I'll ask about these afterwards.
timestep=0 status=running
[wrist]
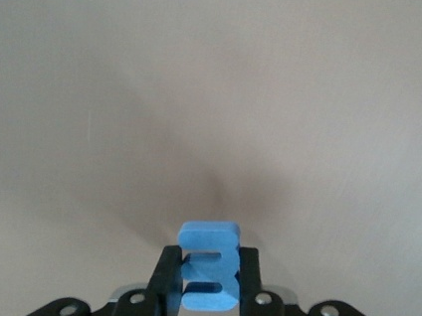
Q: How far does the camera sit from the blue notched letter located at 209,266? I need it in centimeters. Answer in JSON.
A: {"result_cm": 15.1}
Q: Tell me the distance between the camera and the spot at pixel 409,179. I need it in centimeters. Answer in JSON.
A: {"result_cm": 16.8}
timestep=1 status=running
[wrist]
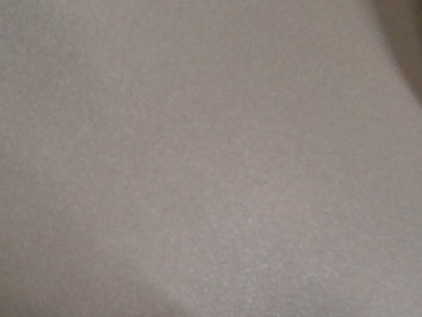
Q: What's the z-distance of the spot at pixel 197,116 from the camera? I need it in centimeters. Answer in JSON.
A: {"result_cm": 14.7}
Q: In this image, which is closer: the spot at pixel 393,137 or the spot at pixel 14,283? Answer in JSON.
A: {"result": "spot at pixel 14,283"}
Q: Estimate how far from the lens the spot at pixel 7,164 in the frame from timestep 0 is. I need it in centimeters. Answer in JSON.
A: {"result_cm": 18.4}
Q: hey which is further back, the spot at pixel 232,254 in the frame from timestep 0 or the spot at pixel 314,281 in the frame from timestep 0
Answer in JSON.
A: {"result": "spot at pixel 314,281 in the frame from timestep 0"}
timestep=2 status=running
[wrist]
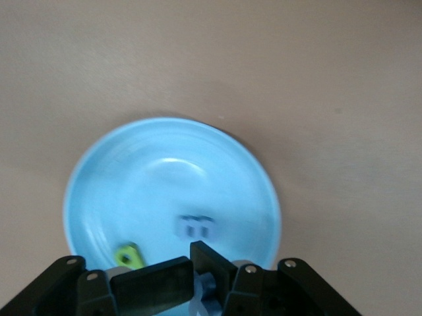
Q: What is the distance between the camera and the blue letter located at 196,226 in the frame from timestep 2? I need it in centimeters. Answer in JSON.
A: {"result_cm": 25.1}
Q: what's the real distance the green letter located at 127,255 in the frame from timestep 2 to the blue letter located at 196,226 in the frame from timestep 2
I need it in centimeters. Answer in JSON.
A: {"result_cm": 7.7}
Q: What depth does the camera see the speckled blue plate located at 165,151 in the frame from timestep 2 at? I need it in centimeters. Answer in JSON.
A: {"result_cm": 23.8}
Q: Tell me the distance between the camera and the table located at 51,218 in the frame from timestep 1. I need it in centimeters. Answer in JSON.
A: {"result_cm": 13.8}
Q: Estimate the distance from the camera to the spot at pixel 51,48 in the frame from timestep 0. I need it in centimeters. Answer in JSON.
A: {"result_cm": 17.1}
